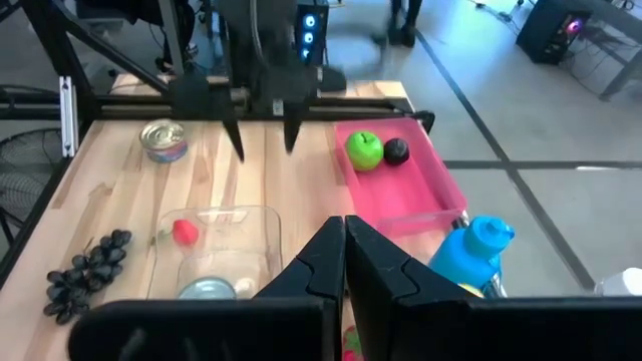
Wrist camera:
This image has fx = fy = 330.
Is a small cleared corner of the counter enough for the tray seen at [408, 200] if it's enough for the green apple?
no

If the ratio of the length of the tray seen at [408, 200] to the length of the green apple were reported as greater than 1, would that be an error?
no

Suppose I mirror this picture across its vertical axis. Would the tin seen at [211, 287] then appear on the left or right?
right

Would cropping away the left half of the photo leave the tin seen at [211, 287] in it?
no

